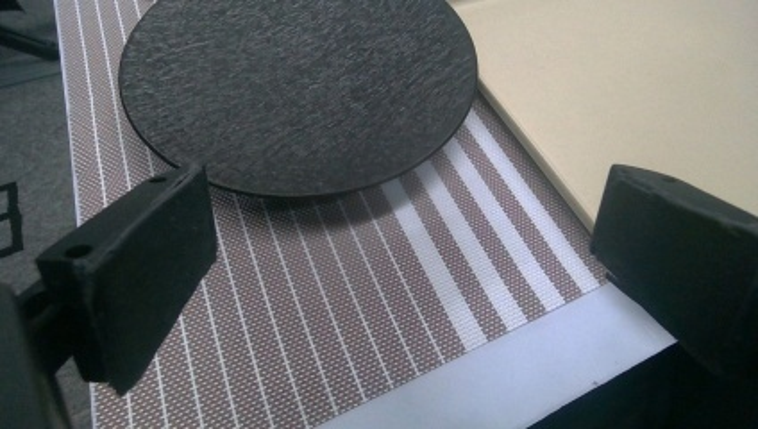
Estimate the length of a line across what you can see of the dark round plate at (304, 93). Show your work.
True span: about 19.5 cm
Edges: (122, 98), (472, 98)
Apparent span = 472 - 122 = 350 px
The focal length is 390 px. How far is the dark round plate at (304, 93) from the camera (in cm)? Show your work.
Depth = focal length * true span / apparent span = 390 * 19.5 / 350 = 21.7 cm
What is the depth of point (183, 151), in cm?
20.1
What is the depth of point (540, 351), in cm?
18.1
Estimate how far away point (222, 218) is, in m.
0.202
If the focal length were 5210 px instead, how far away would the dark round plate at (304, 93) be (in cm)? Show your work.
Depth = focal length * true span / apparent span = 5210 * 19.5 / 350 = 290.3 cm
